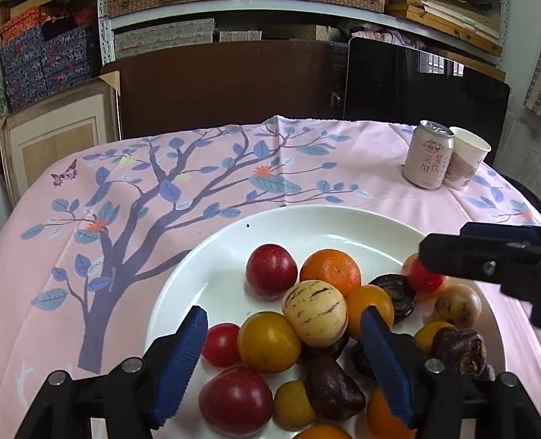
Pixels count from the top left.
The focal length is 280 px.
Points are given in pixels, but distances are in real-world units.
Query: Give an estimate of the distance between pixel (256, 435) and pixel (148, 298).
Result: about 14.0cm
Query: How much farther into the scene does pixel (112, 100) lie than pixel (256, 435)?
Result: about 70.5cm
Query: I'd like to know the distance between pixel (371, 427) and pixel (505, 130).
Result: about 171.0cm
